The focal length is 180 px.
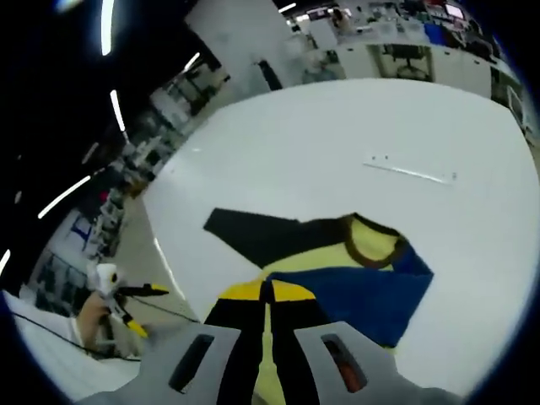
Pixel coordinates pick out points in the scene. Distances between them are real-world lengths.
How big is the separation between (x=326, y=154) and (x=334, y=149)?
3.1 cm

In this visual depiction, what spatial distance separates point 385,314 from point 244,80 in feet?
9.657

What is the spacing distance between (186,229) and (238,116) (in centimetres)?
84.6

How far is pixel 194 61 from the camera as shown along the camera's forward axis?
339.7 cm

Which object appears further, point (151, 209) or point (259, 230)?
point (151, 209)

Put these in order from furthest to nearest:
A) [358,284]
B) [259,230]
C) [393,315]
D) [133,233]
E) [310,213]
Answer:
[133,233] > [259,230] > [310,213] > [358,284] > [393,315]

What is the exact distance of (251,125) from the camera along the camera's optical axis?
90.6 cm

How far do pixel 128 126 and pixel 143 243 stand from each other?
3.732m

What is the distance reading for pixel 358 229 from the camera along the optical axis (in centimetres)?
31.7

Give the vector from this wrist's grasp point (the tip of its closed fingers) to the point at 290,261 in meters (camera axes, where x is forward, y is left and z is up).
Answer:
(0.231, -0.037, -0.069)

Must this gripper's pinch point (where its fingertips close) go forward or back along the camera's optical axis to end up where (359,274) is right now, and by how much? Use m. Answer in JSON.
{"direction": "forward", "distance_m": 0.138}

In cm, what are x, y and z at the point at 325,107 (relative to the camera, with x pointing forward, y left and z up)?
(65.0, -24.2, 39.9)

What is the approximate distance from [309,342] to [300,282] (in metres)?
0.284

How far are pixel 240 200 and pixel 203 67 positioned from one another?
503.6 centimetres

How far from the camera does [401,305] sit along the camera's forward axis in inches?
7.49

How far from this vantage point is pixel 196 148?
120.1cm

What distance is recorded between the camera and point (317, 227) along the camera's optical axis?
0.368m

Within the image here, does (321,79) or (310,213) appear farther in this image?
(321,79)

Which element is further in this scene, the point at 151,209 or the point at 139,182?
the point at 139,182

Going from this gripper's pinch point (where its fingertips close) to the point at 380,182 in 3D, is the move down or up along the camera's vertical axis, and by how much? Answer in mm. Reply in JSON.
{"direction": "up", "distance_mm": 101}

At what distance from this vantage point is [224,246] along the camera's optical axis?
1.612ft

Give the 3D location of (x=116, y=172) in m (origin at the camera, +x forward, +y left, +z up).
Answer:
(4.166, 4.845, 0.966)

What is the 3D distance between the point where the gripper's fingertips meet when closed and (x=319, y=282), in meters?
0.206

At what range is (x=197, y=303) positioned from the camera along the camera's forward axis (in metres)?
0.419

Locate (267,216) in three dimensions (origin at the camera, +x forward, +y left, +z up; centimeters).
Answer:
(47.1, -0.1, -3.6)

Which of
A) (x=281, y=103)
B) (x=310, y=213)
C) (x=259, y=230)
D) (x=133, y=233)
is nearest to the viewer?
(x=310, y=213)

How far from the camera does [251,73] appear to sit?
6.983 ft
